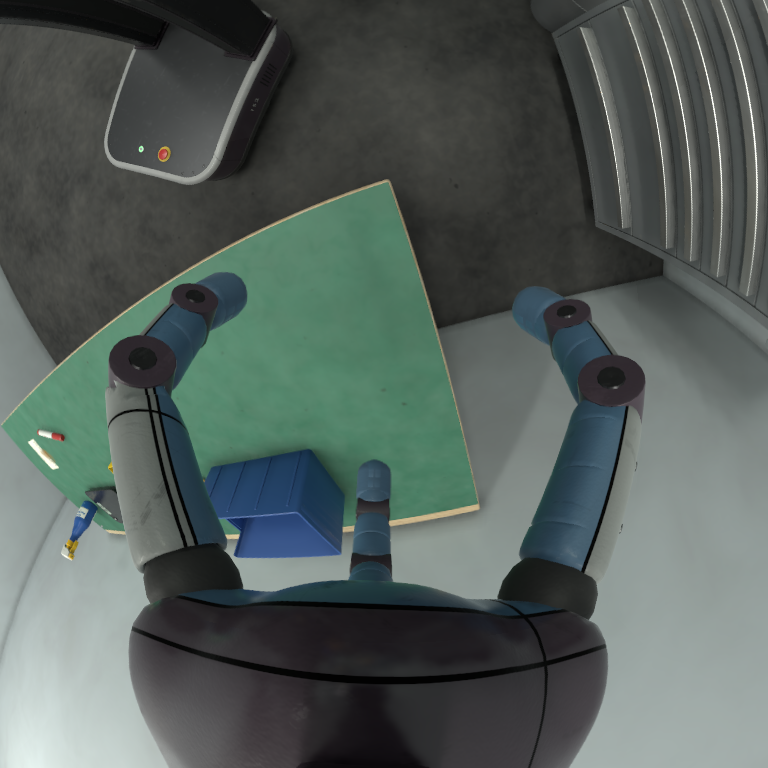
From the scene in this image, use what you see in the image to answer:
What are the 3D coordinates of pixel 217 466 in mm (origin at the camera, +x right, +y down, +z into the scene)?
(-315, 156, 557)

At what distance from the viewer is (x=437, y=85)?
0.729 m

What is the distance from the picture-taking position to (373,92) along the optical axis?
29.55 inches

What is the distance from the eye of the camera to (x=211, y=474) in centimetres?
54.3

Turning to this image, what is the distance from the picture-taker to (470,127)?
81.3cm

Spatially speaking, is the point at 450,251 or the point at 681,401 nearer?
the point at 681,401

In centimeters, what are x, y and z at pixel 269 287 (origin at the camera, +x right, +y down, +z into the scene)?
(-13.3, -11.2, 35.6)

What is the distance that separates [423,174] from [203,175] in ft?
2.229

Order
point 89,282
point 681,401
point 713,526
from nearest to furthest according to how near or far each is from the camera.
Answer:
point 713,526 → point 681,401 → point 89,282

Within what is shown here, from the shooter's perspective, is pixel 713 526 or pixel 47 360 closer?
pixel 713 526

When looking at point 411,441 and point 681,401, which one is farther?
point 681,401

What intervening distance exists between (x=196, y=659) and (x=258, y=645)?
12mm

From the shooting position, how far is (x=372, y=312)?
1.235 feet

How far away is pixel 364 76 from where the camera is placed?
714 mm

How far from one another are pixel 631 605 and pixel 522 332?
0.910 meters

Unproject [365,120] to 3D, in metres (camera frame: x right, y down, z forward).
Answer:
(-0.059, -0.833, 0.812)

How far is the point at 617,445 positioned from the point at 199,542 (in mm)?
80

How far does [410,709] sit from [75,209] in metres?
1.821

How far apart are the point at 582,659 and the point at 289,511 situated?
447mm

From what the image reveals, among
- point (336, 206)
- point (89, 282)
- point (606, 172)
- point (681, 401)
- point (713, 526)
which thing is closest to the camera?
point (336, 206)

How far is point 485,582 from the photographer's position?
1.692 ft

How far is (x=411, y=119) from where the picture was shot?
80.8cm

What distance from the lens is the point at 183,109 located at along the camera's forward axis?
1.846 ft
